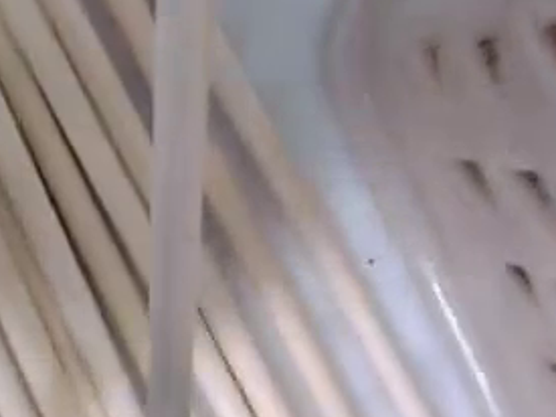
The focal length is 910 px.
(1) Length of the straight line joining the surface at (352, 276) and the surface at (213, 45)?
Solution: About 45 mm.
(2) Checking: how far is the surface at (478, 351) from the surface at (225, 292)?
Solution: About 47 mm, straight-line.
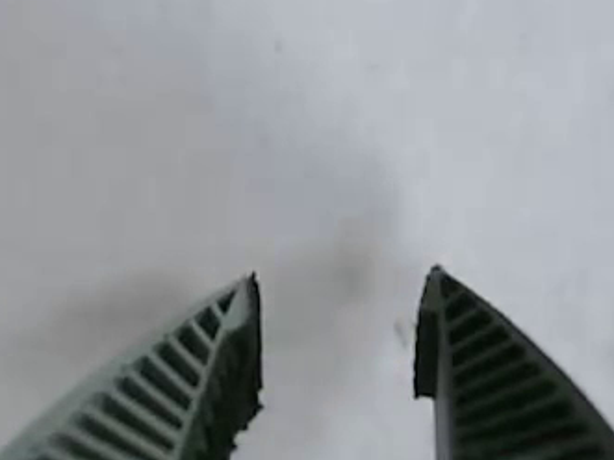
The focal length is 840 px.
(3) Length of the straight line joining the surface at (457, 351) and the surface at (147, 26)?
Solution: About 73 mm.
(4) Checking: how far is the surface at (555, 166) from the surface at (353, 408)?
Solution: About 52 mm, straight-line.
